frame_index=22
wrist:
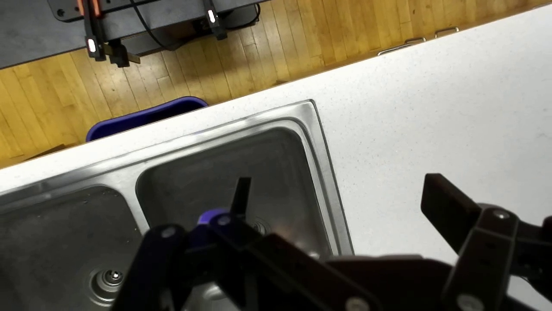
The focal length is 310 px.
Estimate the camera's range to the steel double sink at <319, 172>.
Approximately 27.0 in.
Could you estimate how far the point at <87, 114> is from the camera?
Approximately 55.2 in.
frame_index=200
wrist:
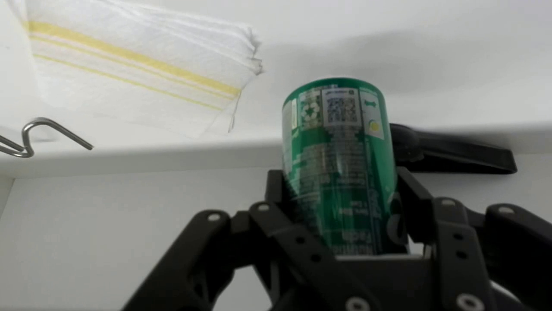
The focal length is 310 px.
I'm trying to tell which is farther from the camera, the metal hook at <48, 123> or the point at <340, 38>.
The metal hook at <48, 123>.
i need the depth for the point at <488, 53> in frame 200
Approximately 8.8 in.
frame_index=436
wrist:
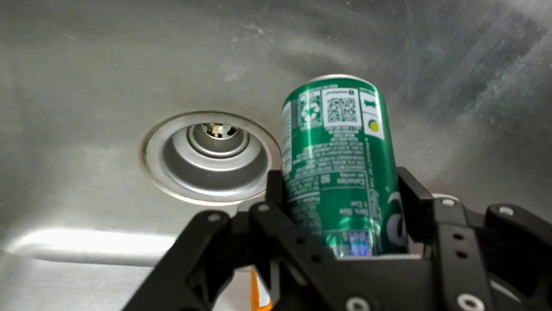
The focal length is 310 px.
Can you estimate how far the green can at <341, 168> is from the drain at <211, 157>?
Approximately 7.8 in.
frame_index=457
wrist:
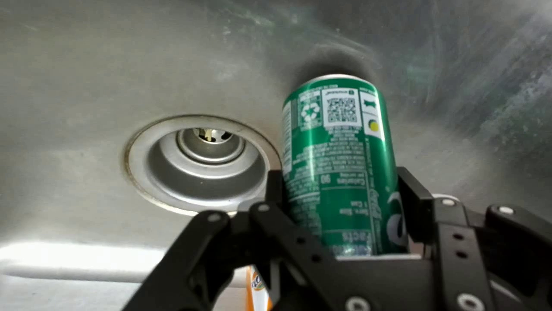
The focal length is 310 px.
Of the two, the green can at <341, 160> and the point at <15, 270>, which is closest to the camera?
The green can at <341, 160>.
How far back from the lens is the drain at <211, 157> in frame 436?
Approximately 12.2 in.
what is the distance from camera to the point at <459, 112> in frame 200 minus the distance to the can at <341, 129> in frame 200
Approximately 6.2 in.
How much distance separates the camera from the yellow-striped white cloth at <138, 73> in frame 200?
Approximately 9.8 in.
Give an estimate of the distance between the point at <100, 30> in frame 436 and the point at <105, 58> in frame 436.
Approximately 0.7 in.
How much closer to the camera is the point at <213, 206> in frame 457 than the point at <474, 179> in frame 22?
18.8 in.
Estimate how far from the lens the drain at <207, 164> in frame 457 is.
Approximately 11.1 in.
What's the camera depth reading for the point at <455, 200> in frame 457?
Approximately 4.8 in.
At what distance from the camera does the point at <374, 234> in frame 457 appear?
Approximately 4.9 in.
